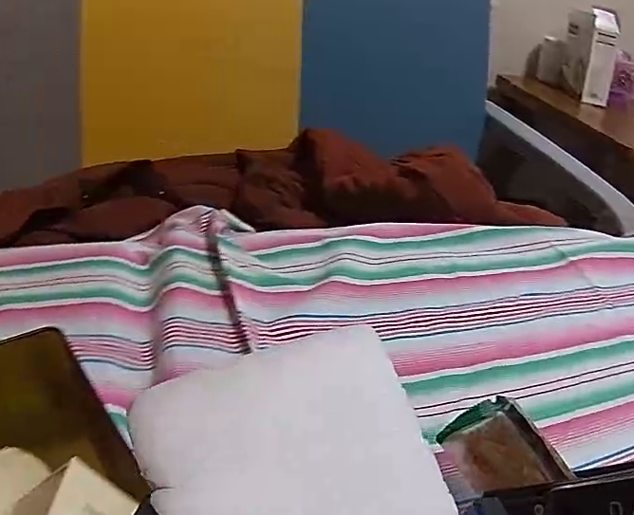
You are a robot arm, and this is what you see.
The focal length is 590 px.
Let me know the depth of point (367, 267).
Maybe 507 mm.
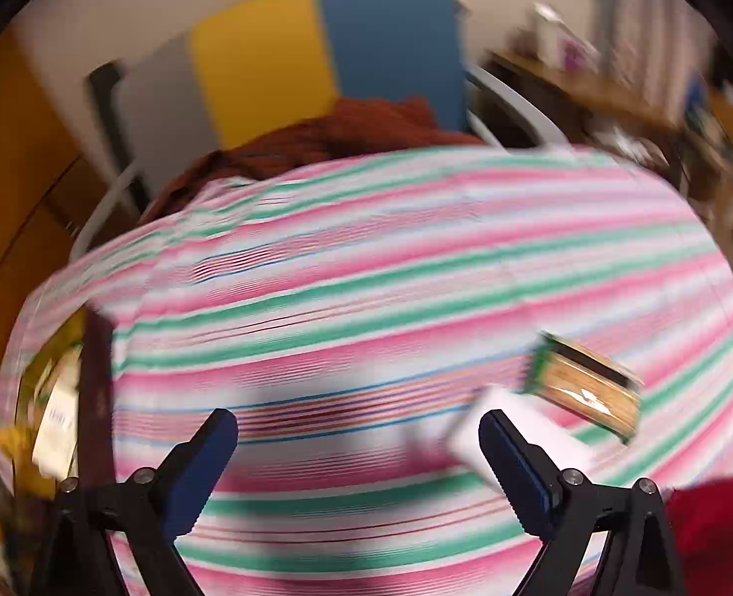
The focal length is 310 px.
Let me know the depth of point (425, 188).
Maybe 335 mm.
